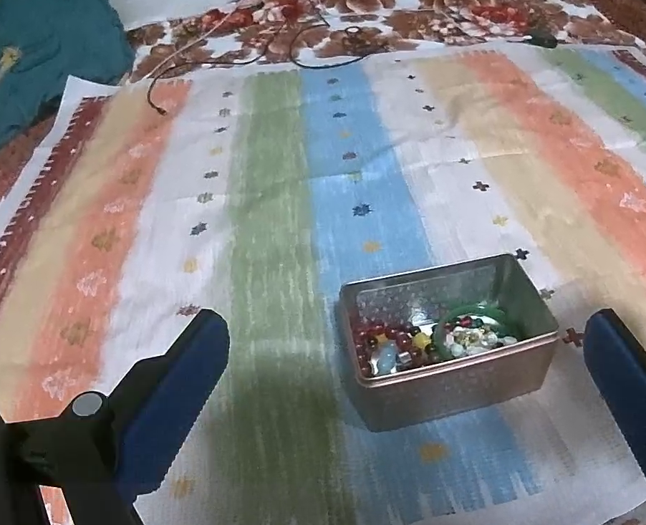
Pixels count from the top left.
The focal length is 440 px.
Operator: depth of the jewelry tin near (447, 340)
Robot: The camera is 35.2 cm from the jewelry tin near (447, 340).
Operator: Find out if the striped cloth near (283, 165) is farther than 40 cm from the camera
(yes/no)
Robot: yes
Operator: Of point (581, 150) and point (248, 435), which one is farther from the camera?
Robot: Point (581, 150) is the more distant one.
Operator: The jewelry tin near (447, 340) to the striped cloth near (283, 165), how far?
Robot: My estimate is 32.8 cm.
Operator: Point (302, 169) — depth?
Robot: Roughly 55.8 cm.
